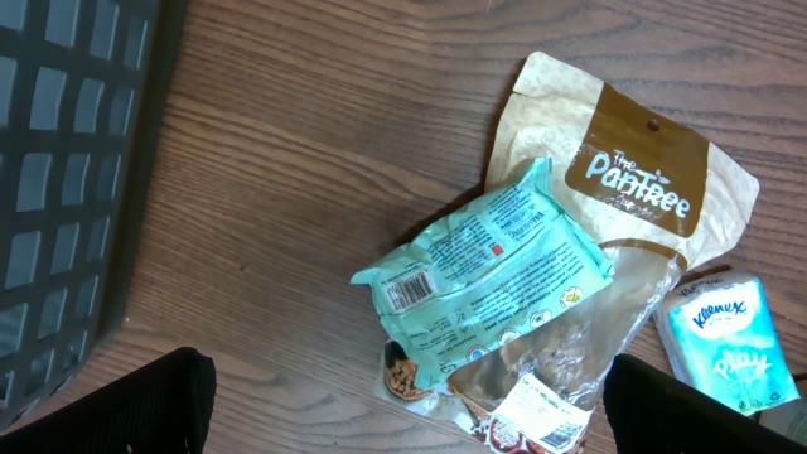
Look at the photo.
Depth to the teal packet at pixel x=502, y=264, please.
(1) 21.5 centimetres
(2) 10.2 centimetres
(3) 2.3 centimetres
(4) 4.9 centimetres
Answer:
(1)
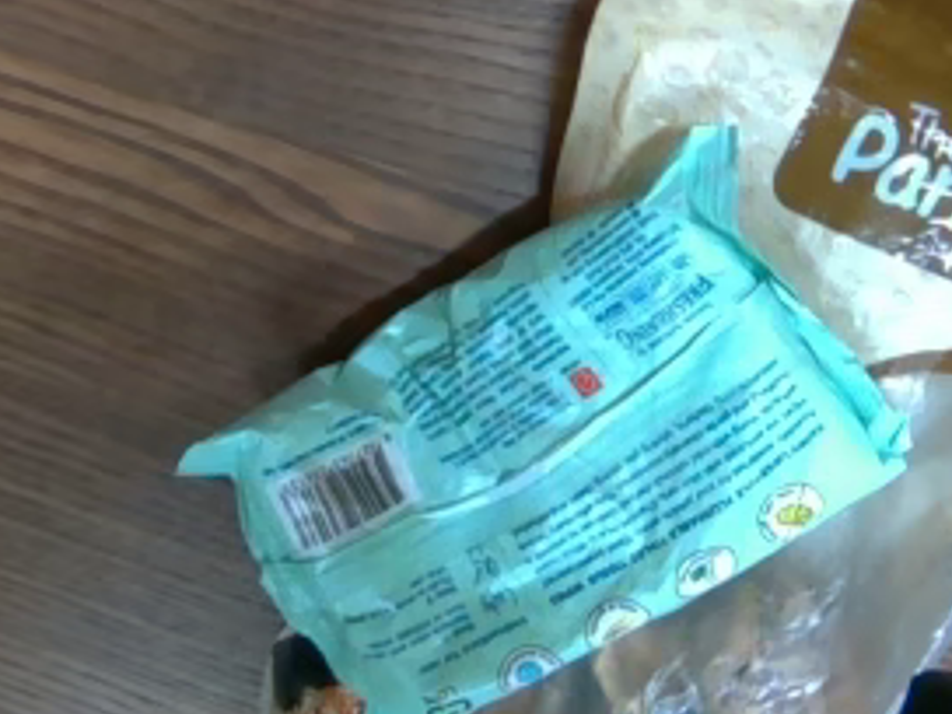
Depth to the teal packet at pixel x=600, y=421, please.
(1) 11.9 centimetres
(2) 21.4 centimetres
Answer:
(2)
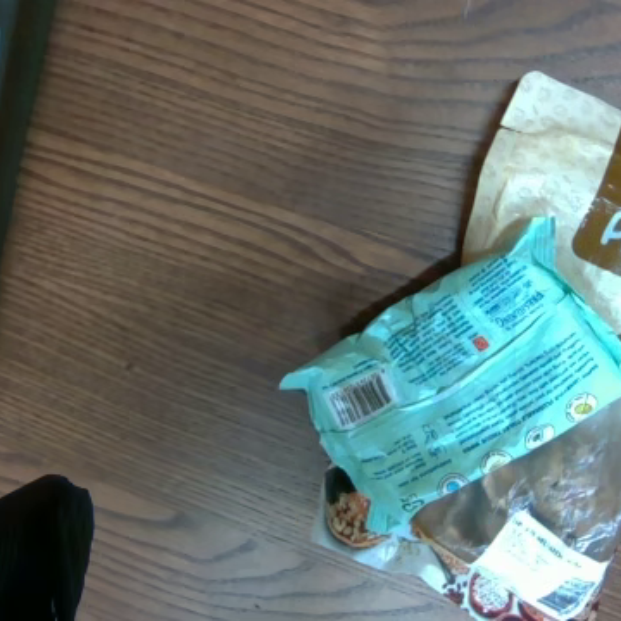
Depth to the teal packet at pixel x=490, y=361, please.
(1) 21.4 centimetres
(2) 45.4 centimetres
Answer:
(1)
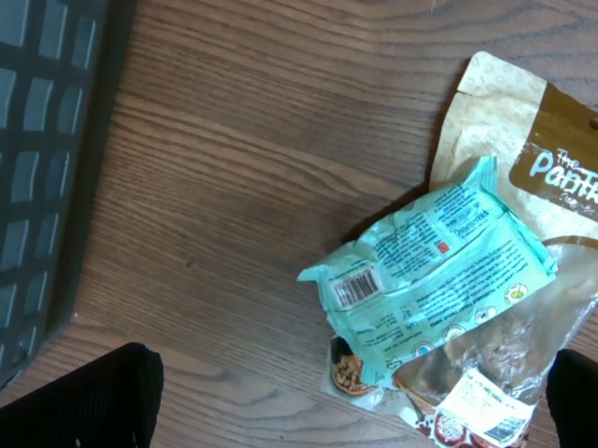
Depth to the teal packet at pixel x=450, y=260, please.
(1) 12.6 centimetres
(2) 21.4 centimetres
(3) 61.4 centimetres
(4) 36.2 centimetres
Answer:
(2)
